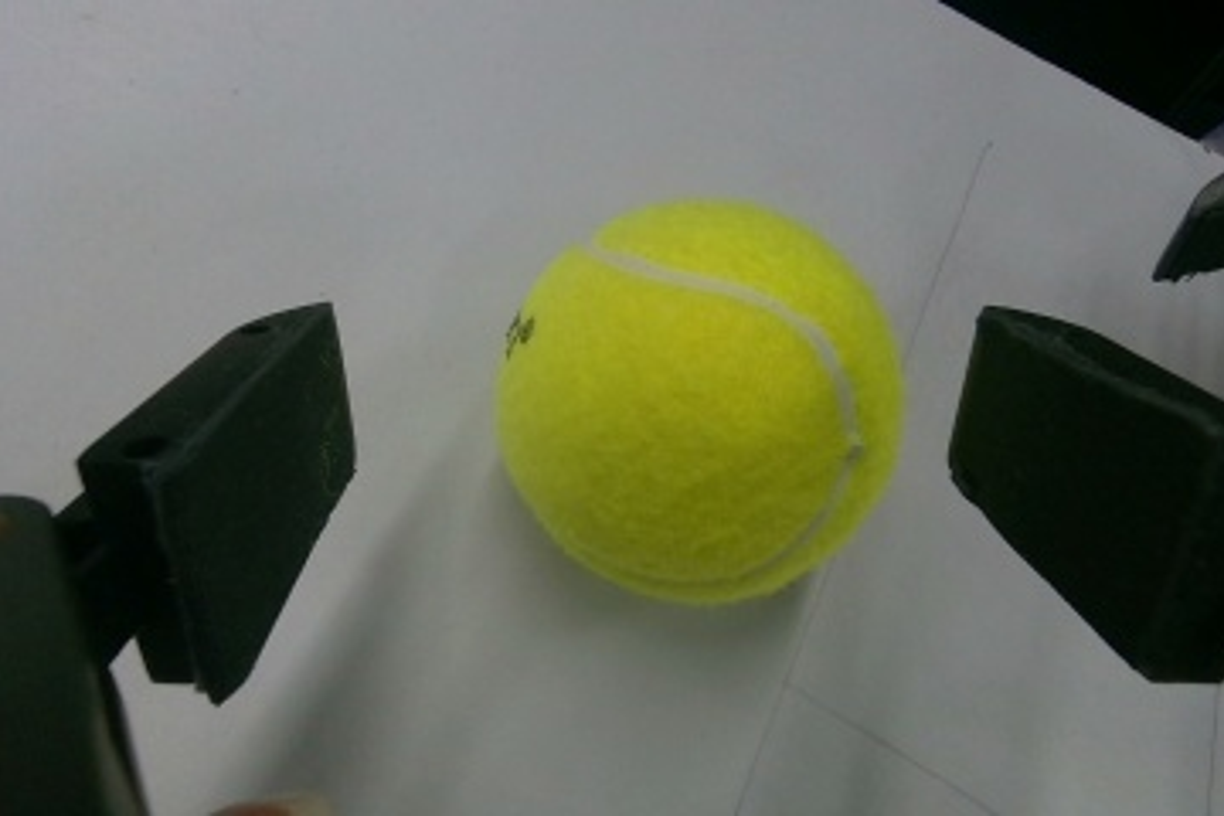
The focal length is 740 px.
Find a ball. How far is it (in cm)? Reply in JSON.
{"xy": [702, 399], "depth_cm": 9.4}
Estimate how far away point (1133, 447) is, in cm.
7.2
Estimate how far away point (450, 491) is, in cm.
14.4
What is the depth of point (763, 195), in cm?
20.2
